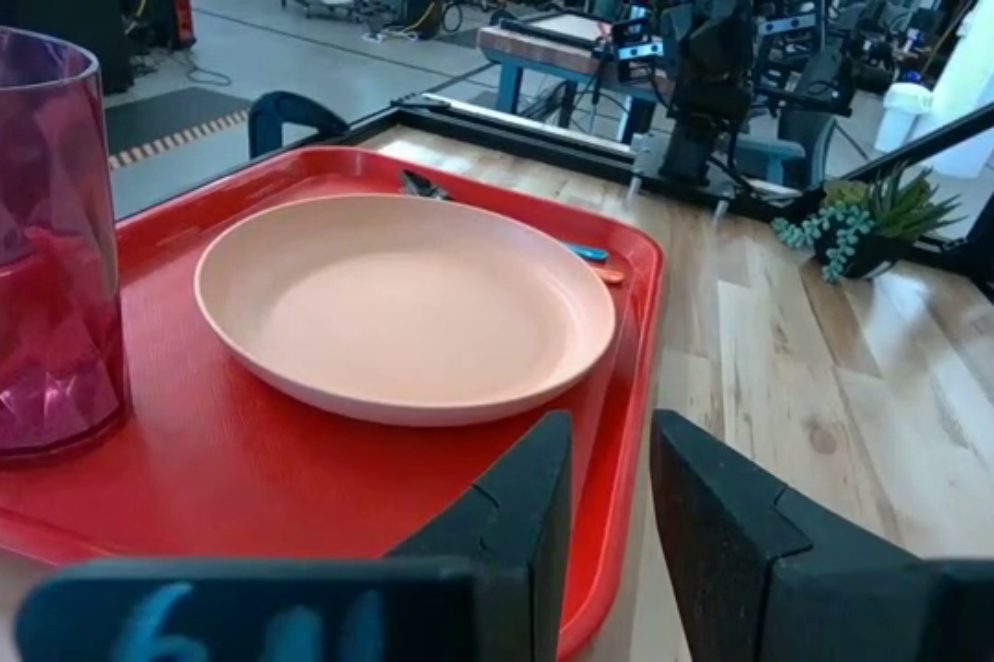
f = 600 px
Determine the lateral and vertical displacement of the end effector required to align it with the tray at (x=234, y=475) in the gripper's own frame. 0.162 meters left / 0.097 meters down
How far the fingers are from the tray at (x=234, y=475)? about 0.232 meters
